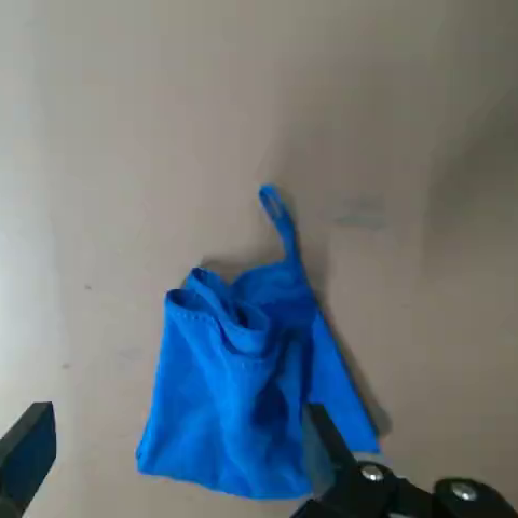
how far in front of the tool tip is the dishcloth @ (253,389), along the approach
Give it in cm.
9.3 cm
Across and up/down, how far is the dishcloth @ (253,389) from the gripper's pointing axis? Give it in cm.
3.8 cm to the right, 3.4 cm down
